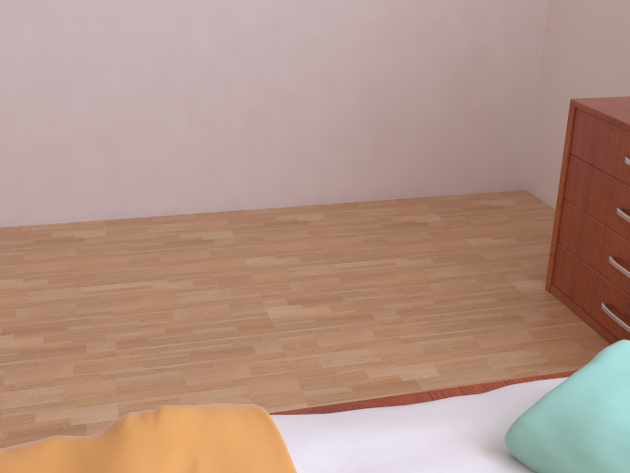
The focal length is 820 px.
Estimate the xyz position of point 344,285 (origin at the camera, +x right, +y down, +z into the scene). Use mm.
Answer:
(95, 156, 2617)

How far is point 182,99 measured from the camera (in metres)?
2.99

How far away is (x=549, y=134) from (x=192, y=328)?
1.73 m

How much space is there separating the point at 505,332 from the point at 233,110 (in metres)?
1.33

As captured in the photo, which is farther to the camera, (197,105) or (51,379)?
(197,105)

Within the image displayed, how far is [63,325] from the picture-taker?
235 cm

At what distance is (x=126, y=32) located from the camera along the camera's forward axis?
2.85m

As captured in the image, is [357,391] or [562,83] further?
[562,83]

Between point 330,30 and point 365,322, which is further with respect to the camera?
point 330,30

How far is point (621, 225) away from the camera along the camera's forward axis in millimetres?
2208

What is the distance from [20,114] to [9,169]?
0.21 m

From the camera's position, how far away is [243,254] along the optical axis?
2.83 m

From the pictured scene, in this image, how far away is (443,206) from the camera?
330 cm

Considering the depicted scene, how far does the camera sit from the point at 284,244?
2908 mm

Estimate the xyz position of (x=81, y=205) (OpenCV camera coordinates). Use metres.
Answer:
(-0.86, -0.12, 3.04)

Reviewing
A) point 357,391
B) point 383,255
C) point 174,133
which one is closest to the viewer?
point 357,391

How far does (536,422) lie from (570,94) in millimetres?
2107

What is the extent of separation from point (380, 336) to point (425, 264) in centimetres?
53

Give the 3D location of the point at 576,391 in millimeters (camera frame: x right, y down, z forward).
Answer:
(418, 246, 1309)

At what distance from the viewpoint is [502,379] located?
6.99 feet

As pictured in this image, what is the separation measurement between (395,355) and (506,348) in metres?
0.32

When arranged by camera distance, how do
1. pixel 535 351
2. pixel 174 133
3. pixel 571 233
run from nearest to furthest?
1. pixel 535 351
2. pixel 571 233
3. pixel 174 133

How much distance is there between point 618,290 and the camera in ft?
7.37
